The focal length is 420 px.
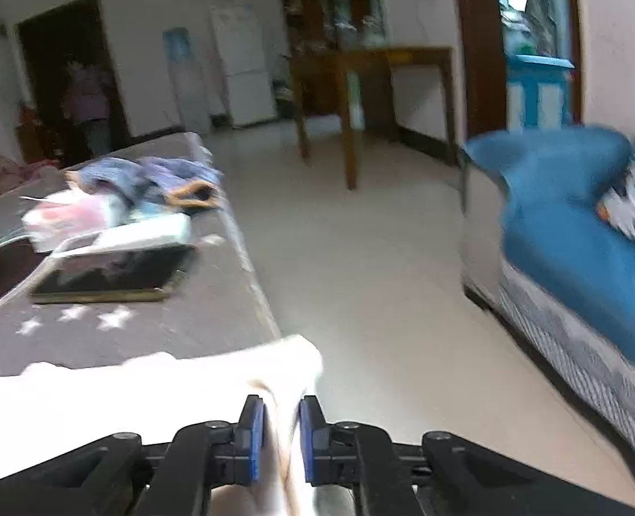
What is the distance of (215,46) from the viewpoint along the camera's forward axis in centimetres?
394.5

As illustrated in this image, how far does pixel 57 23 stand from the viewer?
342.2 centimetres

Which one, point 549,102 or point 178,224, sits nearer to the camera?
point 178,224

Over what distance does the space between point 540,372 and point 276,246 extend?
3.963 feet

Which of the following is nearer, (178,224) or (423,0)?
(178,224)

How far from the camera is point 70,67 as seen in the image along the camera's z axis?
370.0 centimetres

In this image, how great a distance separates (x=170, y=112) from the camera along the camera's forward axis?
4354 millimetres

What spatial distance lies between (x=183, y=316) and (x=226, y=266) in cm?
7.0

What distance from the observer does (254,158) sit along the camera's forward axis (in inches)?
125.20

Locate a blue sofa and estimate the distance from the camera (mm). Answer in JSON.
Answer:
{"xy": [618, 275], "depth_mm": 772}

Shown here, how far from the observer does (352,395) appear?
41.08 inches

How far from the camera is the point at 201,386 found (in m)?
0.18

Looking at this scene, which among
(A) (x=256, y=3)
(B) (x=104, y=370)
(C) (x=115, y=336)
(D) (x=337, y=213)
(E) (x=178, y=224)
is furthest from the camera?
(A) (x=256, y=3)

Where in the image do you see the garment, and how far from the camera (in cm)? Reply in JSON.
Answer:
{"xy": [100, 399], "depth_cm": 18.6}

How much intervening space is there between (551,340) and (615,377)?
21.3 centimetres

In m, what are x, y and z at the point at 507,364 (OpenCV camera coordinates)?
(0.536, 0.282, 1.056)

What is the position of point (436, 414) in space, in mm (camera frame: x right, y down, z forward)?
(300, 375, 951)

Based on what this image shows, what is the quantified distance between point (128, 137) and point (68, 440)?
4737mm

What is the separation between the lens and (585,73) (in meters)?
1.37
